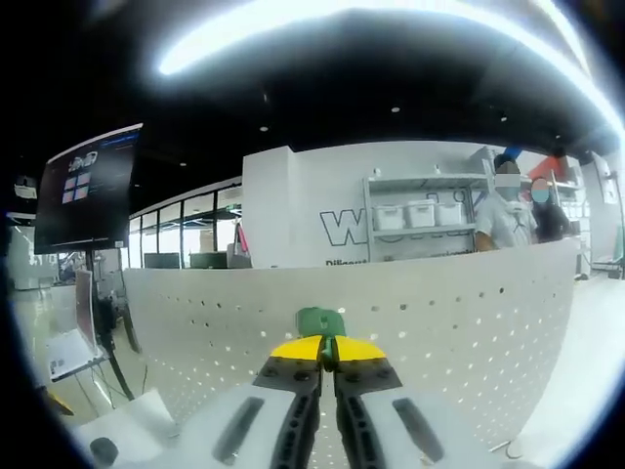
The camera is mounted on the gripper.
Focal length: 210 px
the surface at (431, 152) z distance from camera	246 cm
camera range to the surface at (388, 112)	215 cm
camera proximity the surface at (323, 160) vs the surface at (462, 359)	the surface at (462, 359)
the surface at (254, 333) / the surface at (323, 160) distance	286 cm
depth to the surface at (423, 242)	235 cm
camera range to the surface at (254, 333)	18 cm
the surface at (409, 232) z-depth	195 cm
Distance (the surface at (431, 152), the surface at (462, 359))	301 cm
